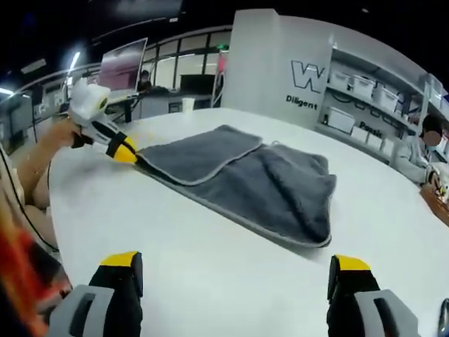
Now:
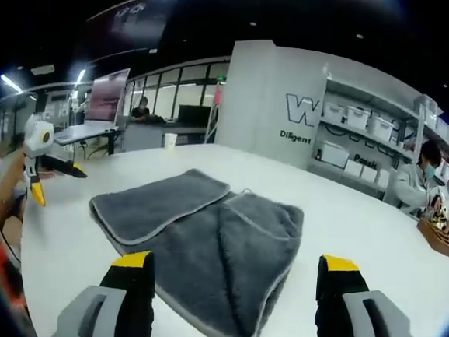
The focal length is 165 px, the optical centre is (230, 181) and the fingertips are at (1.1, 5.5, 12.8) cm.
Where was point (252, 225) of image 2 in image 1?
[293, 165]
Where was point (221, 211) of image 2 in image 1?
[264, 155]
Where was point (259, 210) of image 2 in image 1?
[293, 156]
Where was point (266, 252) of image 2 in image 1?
[311, 184]
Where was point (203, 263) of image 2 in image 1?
[264, 192]
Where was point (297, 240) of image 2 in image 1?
[332, 175]
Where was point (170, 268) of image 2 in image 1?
[236, 198]
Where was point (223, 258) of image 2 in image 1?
[279, 188]
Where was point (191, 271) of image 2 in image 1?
[256, 198]
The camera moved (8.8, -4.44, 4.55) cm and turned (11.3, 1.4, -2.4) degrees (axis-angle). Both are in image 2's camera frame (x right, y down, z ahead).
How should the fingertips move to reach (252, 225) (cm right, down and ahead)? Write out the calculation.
In image 1: (293, 165)
Lens distortion: too large to triangulate
Estimated depth ≈ 29.8 cm
Right of the camera ≈ 4.0 cm
Down from the camera ≈ 8.2 cm
From the fingertips = (right, down, depth) - fingertips = (4.0, 8.2, 29.8) - (1.1, 5.5, 12.8) = (2.9, 2.7, 17.0) cm
Would closing now pinch that exact spot? no
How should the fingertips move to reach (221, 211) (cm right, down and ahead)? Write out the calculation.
In image 1: (264, 155)
Lens distortion: small
With the camera's turn undone = (264, 155) rotated by (-11.3, -1.4, 2.4) degrees = (260, 189)
Parallax in x = 260 - 221 = 39 px
Pixels from centre = 260 - 230 = 30 px
Depth = (focal length · move right - pixels from centre · move ahead) / parallax = (165 · 8.8 - 30 · 4.55) / 39 = (1452 - 136.5) / 39 = 1315.5 / 39 = 33.7 cm
Right of the camera = (x - centre x) · depth / focal length = (221 - 230) · 33.7 / 165 = -1.8 cm
Down from the camera = (y - centre y) · depth / focal length = (211 - 181) · 33.7 / 165 = 6.1 cm
From the fingertips = (right, down, depth) - fingertips = (-1.8, 6.1, 33.7) - (1.1, 5.5, 12.8) = (-2.9, 0.6, 20.9) cm
Would closing now pinch that exact spot? no
